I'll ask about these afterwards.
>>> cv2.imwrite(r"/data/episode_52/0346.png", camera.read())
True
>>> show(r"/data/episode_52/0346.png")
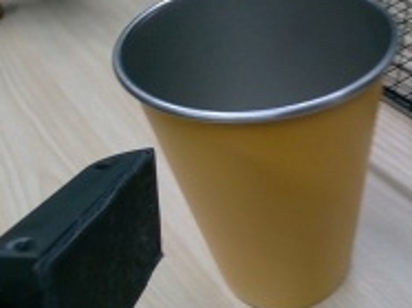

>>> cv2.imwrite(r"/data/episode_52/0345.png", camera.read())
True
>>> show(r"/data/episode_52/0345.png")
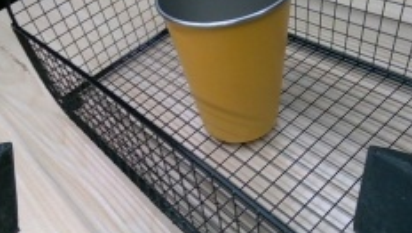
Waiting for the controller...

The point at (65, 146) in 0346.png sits 30.7 cm from the camera.
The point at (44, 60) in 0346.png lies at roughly 39.1 cm from the camera.
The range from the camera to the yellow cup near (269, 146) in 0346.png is 12.3 cm.
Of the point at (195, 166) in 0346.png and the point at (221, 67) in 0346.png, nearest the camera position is the point at (195, 166) in 0346.png.
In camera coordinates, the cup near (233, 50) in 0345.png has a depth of 22.8 cm.
